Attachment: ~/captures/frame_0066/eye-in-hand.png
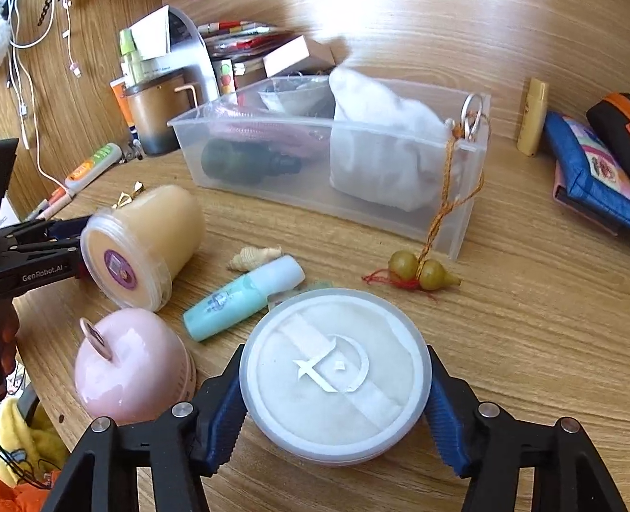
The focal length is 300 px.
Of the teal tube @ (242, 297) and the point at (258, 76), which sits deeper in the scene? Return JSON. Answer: {"answer": "point at (258, 76)"}
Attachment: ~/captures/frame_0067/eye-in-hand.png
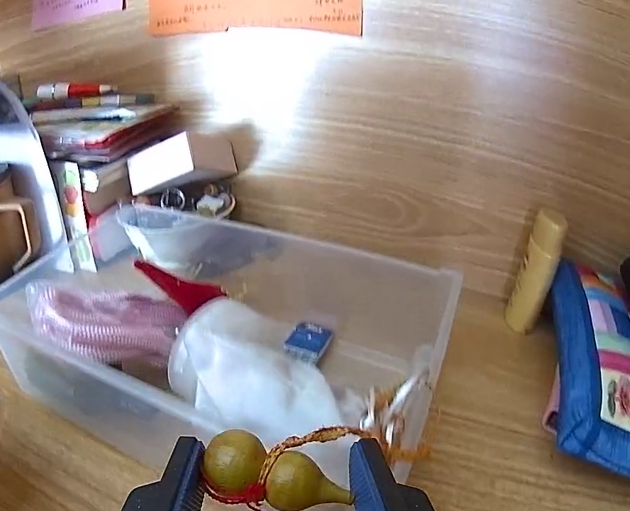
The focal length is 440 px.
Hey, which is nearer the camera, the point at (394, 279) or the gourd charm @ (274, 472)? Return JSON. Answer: {"answer": "gourd charm @ (274, 472)"}
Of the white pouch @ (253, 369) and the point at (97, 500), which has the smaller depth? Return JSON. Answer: {"answer": "white pouch @ (253, 369)"}
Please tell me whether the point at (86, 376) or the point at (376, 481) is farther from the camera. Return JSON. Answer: {"answer": "point at (86, 376)"}
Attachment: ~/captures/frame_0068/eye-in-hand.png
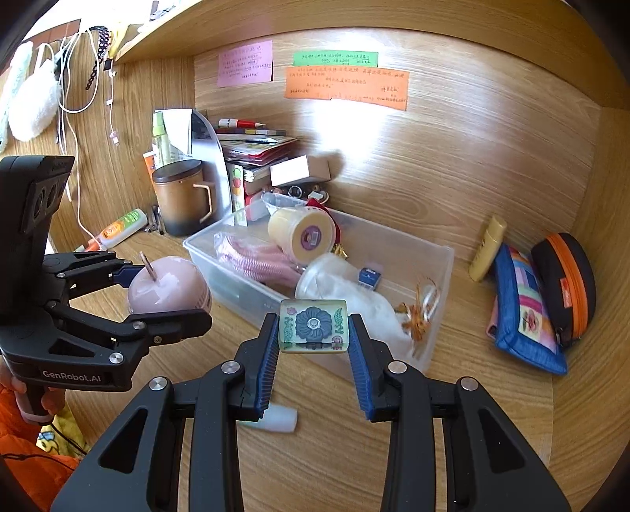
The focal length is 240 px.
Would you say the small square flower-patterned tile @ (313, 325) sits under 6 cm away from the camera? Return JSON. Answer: {"answer": false}
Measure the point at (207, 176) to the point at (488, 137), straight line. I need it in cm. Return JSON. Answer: {"answer_cm": 44.1}
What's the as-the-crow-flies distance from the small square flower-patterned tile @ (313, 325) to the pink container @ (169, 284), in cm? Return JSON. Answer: {"answer_cm": 9.2}
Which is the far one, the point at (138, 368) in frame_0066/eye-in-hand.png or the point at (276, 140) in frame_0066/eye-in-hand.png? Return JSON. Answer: {"answer": "point at (276, 140) in frame_0066/eye-in-hand.png"}
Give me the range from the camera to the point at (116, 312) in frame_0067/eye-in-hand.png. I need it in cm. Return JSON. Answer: {"answer_cm": 22.9}
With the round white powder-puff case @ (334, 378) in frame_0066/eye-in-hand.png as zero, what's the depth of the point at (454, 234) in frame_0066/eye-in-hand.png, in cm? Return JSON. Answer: {"answer_cm": 7.8}
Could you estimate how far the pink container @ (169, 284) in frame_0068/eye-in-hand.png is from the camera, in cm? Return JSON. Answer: {"answer_cm": 13.2}
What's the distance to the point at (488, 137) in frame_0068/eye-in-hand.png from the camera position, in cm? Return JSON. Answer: {"answer_cm": 23.8}
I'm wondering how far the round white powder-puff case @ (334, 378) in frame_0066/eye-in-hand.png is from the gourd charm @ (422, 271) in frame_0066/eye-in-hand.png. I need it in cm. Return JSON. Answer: {"answer_cm": 9.0}
